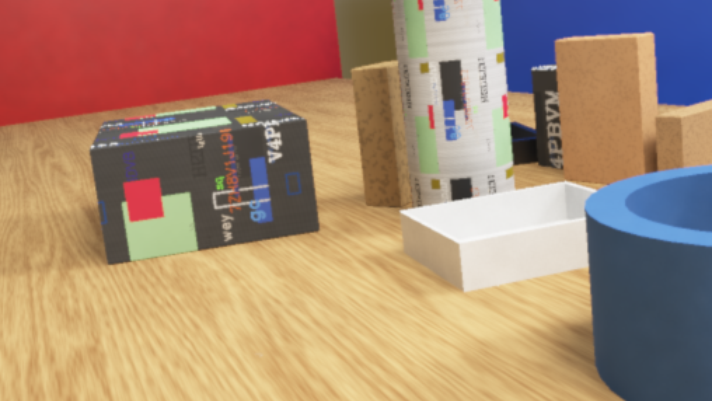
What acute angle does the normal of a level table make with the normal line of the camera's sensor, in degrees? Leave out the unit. 78
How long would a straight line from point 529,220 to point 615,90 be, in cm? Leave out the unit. 10.5
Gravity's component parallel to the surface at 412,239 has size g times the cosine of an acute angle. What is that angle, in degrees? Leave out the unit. 0
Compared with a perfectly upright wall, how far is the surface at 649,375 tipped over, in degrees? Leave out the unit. 0
